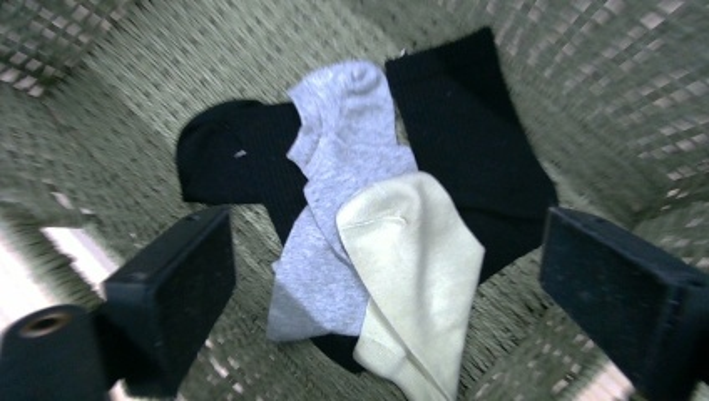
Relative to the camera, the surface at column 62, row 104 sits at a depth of 27.8 cm.
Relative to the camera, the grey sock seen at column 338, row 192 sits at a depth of 22.3 cm.
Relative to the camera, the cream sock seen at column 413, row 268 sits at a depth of 21.0 cm.
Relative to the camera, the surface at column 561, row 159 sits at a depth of 23.6 cm.
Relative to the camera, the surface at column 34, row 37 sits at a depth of 24.3 cm.
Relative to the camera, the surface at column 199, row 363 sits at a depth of 16.9 cm.
